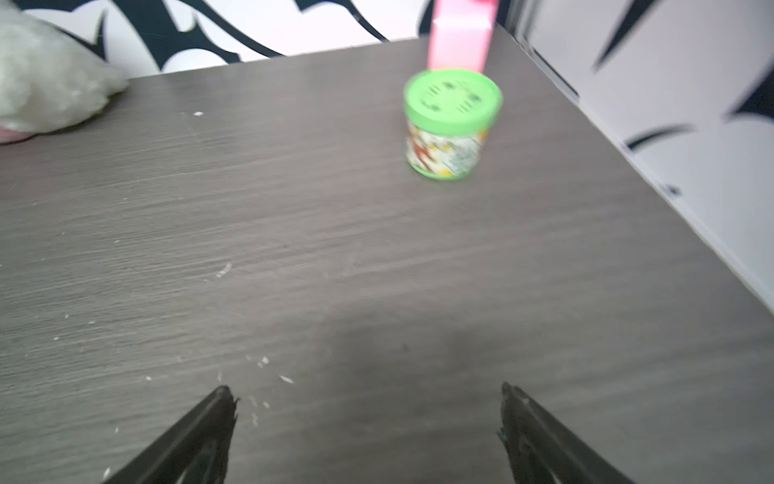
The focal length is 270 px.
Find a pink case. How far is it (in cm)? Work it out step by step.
Pixel: (463, 19)
Opposite edges: (430, 32), (490, 37)
Span in pixels = √((490 − 430)² + (37 − 32)²) = 60 px
Real span ≈ 4.6 cm
Depth = focal length × real span / span in pixels = 270 × 4.6 / 60 = 20.7 cm
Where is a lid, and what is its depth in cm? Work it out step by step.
Pixel: (452, 99)
Opposite edges: (405, 102), (501, 102)
Span in pixels = 501 − 405 = 96 px
Real span ≈ 6.8 cm
Depth = focal length × real span / span in pixels = 270 × 6.8 / 96 = 19.1 cm
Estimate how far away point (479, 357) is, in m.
0.151
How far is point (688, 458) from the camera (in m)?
0.122
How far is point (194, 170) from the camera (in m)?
0.258
